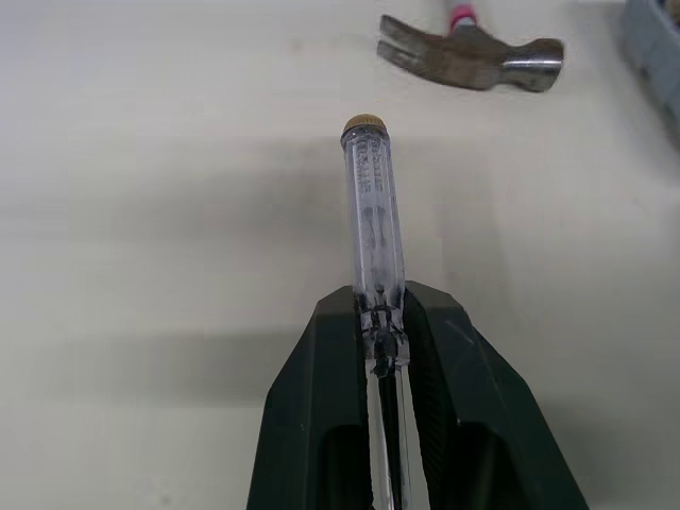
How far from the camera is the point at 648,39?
16.4 cm

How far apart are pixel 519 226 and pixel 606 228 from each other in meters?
0.028

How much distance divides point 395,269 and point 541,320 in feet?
0.168

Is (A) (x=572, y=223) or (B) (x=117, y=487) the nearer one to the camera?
(B) (x=117, y=487)

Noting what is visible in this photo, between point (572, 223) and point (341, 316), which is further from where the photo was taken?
point (572, 223)

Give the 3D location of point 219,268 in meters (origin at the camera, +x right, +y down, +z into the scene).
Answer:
(-0.036, 0.003, 0.120)

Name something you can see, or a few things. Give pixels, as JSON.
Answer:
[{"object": "clear-handled screwdriver", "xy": [372, 214]}]

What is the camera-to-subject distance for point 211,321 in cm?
11.3

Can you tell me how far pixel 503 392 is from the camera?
6.2 centimetres

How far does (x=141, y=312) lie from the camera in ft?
0.372

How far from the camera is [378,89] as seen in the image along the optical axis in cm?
15.5

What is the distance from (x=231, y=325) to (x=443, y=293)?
58mm

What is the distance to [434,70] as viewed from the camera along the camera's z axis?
159 mm

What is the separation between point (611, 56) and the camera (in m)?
0.166

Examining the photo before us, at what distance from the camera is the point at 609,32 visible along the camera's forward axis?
0.173 meters

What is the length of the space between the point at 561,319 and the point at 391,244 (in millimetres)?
58

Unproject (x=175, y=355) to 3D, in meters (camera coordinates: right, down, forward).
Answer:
(-0.044, 0.025, 0.108)

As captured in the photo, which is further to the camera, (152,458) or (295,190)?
(295,190)
